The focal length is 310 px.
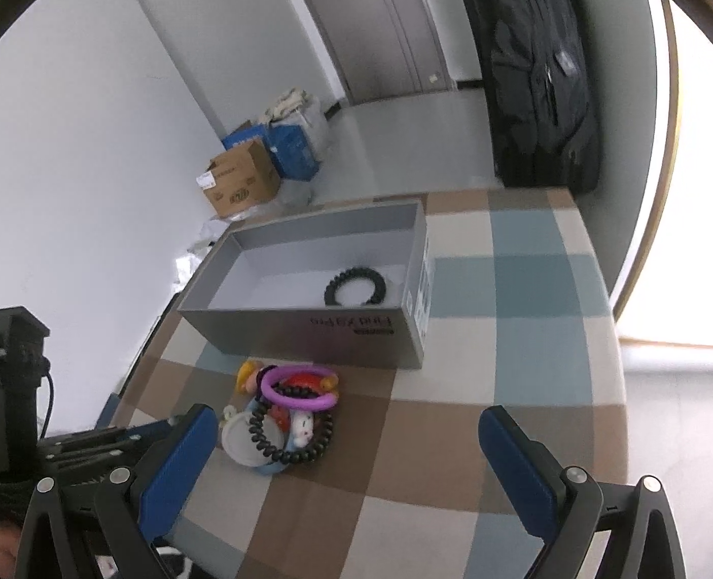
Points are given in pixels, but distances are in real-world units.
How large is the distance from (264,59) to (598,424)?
2.053 m

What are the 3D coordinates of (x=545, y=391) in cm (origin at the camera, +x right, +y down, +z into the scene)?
(11.0, 5.6, 15.0)

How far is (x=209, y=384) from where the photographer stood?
0.778 ft

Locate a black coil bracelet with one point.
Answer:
(355, 287)

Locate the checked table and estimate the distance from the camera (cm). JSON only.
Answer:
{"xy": [519, 289], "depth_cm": 20.3}

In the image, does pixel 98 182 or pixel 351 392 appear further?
pixel 98 182

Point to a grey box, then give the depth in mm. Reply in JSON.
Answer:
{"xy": [311, 322], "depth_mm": 176}

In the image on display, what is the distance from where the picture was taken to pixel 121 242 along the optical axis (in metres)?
0.835

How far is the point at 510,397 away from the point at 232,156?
121.1 centimetres

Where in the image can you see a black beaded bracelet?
(291, 438)

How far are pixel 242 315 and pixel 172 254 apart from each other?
3.481 feet

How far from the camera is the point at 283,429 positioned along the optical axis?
0.613ft

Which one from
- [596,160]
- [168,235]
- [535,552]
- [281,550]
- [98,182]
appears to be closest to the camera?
[535,552]

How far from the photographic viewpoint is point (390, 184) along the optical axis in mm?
1189

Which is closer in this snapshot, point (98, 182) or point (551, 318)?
point (551, 318)

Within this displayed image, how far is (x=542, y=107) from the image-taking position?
1.002 feet

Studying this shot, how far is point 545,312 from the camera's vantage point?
0.601 ft

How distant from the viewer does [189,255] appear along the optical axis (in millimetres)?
1027

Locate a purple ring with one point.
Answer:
[298, 389]

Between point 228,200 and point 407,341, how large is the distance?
115.0 centimetres

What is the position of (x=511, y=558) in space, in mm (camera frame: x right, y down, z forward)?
(78, 128, 95)

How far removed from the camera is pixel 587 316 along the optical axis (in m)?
0.169
